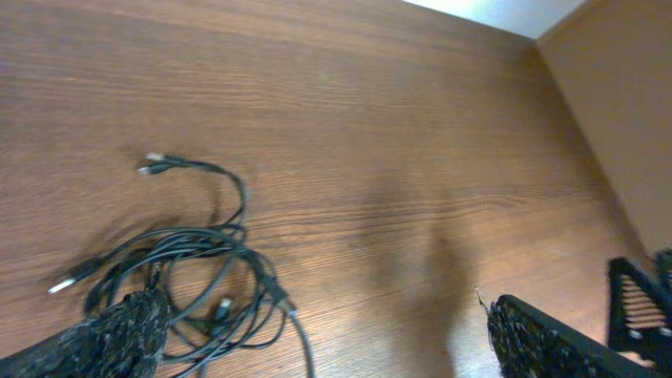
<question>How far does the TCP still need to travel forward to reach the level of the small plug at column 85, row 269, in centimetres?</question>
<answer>13.0</answer>
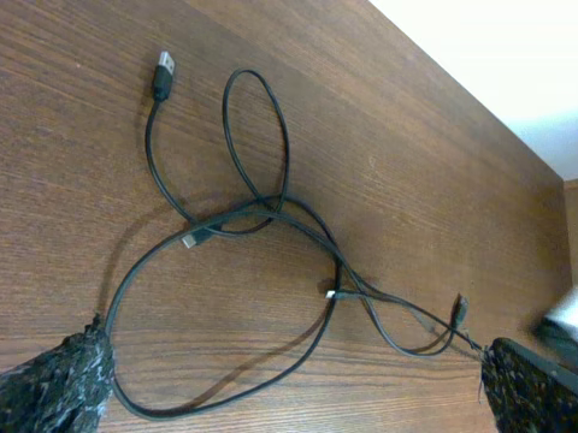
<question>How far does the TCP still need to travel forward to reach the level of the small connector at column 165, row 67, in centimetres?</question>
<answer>21.3</answer>
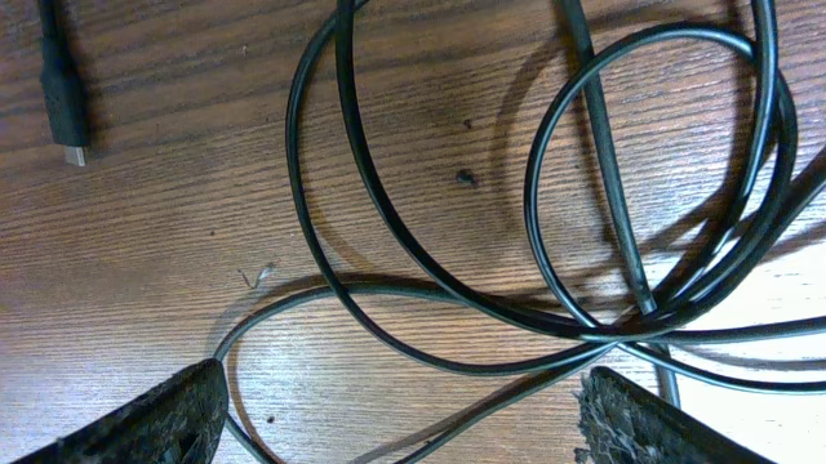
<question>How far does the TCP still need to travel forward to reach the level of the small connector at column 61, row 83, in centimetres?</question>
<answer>7.0</answer>
